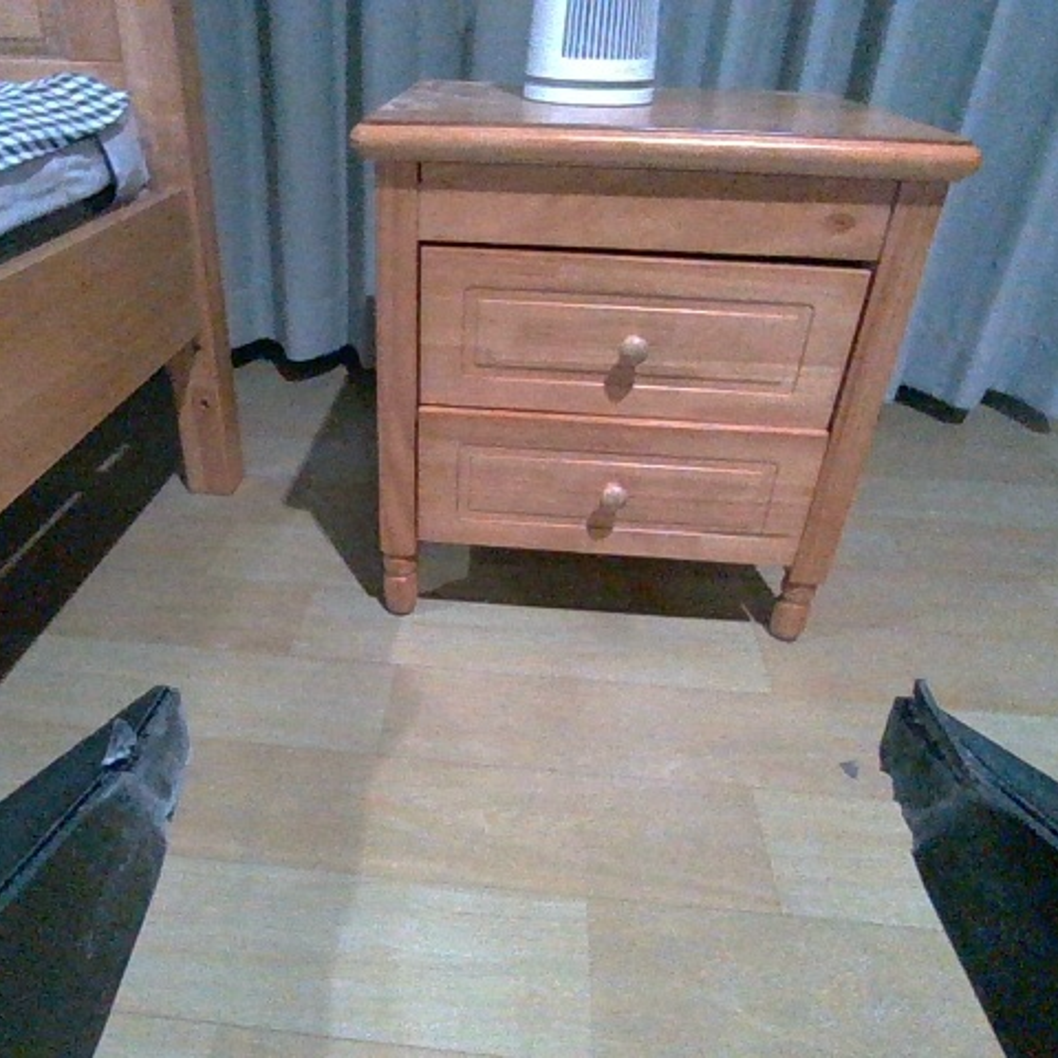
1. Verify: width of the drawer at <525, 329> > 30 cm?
No.
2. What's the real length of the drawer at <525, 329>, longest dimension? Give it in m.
About 0.354 m.
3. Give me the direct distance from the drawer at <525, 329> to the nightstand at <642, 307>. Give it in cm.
They're about 9.7 cm apart.
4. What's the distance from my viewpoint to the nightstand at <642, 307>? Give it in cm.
72.0 cm or so.
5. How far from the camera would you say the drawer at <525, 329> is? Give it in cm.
73.7 cm, roughly.
